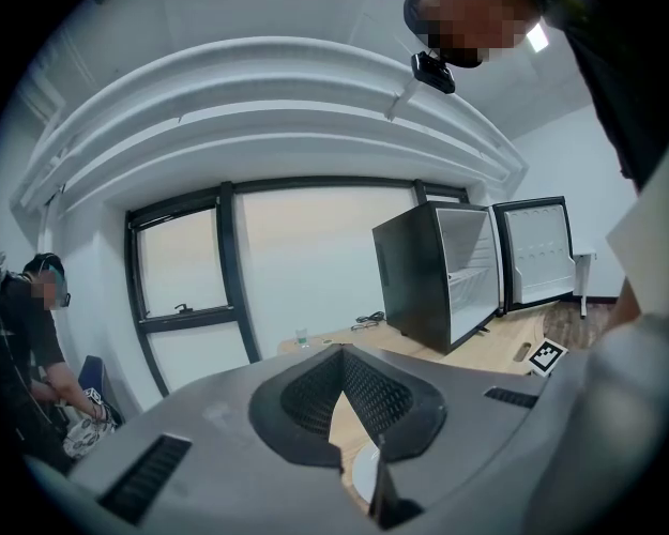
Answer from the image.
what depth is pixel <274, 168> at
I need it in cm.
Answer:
I'd estimate 94.0 centimetres.
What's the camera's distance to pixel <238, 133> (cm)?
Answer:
That's 72.4 centimetres.
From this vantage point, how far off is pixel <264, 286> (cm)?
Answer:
That's 105.2 centimetres.
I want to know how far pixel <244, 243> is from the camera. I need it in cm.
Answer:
Roughly 103.1 centimetres.
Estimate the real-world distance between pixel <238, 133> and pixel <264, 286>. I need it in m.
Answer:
Approximately 1.000 metres.
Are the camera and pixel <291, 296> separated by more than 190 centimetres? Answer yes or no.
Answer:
No
